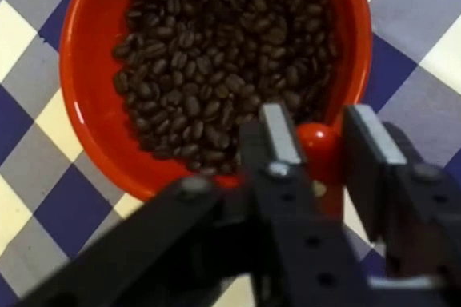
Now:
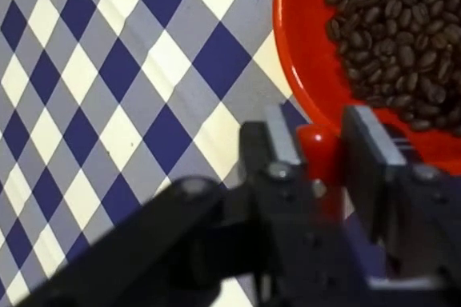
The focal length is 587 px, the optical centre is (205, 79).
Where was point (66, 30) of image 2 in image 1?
out of view
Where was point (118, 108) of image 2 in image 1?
out of view
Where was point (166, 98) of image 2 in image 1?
out of view
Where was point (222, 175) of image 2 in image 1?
out of view
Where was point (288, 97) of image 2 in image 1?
[74, 158]
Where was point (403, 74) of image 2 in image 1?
[190, 124]
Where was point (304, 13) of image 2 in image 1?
[92, 62]
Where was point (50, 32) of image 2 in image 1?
out of view
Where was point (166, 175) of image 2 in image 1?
out of view
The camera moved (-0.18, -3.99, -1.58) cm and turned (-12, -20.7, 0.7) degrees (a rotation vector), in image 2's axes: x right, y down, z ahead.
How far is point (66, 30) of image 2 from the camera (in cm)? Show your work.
In image 1: out of view, so can't triangulate
Depth by eye: about 56.6 cm
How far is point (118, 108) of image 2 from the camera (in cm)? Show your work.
In image 1: out of view, so can't triangulate
Depth by eye: about 51.5 cm
